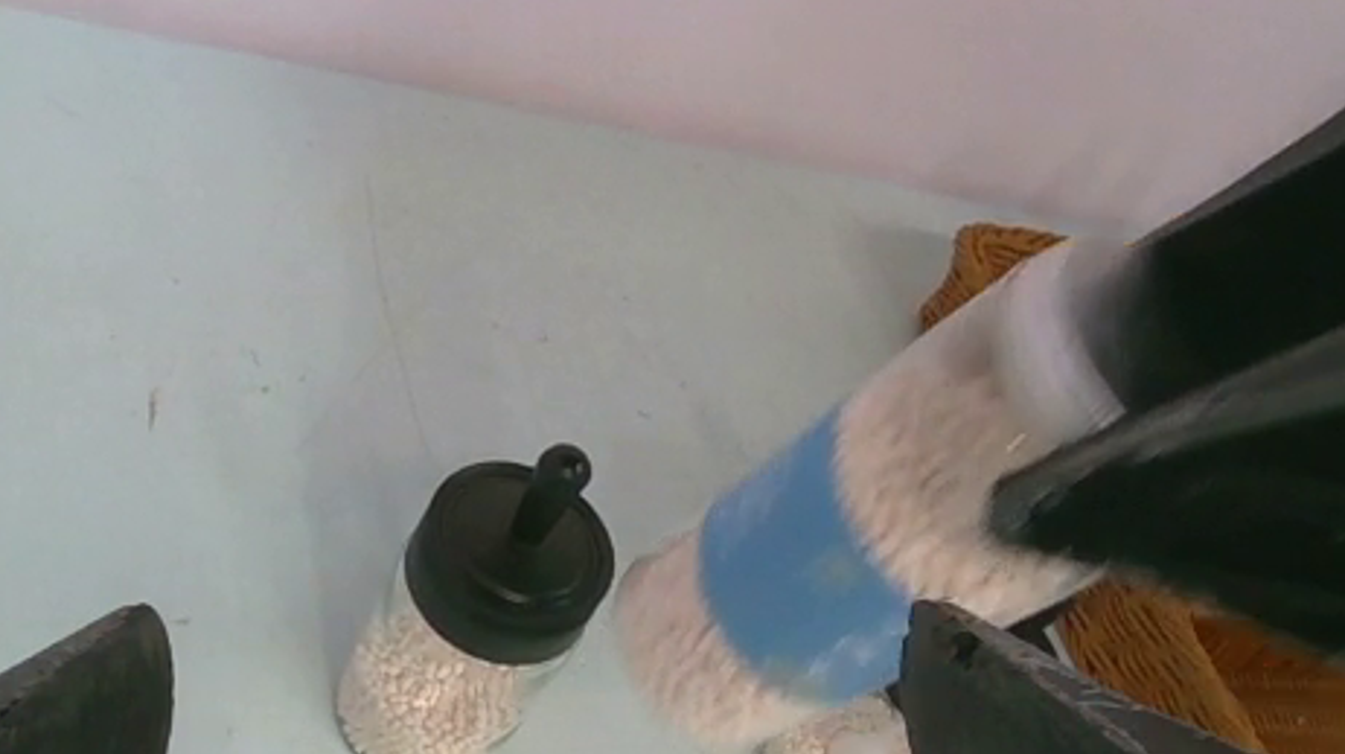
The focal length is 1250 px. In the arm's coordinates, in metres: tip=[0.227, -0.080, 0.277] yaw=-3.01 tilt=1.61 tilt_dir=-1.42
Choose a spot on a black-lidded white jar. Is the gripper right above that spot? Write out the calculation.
Black-lidded white jar: pixel (470, 633)
Spot straight below the gripper: below the picture
Error right in the picture ≈ 0.043 m
Error up in the picture ≈ 0.129 m
Picture right, in the arm's axes = (cos(yaw), sin(yaw)) = (cos(-3.01), sin(-3.01)) = (-0.991, -0.131)
Picture up, in the arm's axes = (-sin(yaw), cos(yaw)) = (0.131, -0.991)
Move = error right * picture right + error up * picture up = 0.043 * (-0.991, -0.131) + 0.129 * (0.131, -0.991) = (-0.026, -0.133) m
New position = tip + move = (0.227, -0.080) + (-0.026, -0.133) = (0.201, -0.213) m
Length of the move = sqrt((-0.026)^2 + (-0.133)^2) = 0.136 m
Lined up (within 0.02 m)? 0.136 >= 0.02, so no
